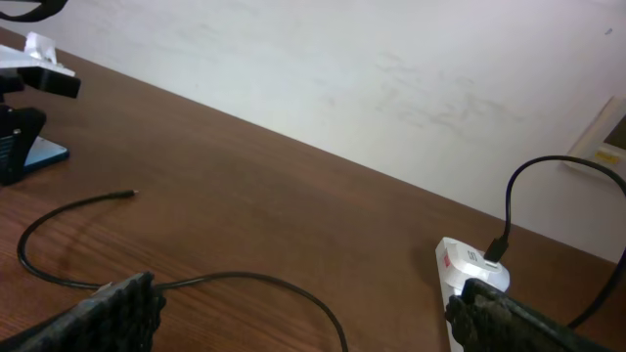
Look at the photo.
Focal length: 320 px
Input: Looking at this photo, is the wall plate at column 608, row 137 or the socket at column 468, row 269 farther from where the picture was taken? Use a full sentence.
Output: Of the wall plate at column 608, row 137 and the socket at column 468, row 269, the one farther from the camera is the wall plate.
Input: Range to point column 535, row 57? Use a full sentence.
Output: The distance between the camera and point column 535, row 57 comes out to 49.1 cm.
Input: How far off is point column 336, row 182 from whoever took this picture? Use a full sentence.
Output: The range from the camera to point column 336, row 182 is 54.0 cm.
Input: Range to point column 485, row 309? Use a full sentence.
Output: The distance between the lens and point column 485, row 309 is 8.1 cm.
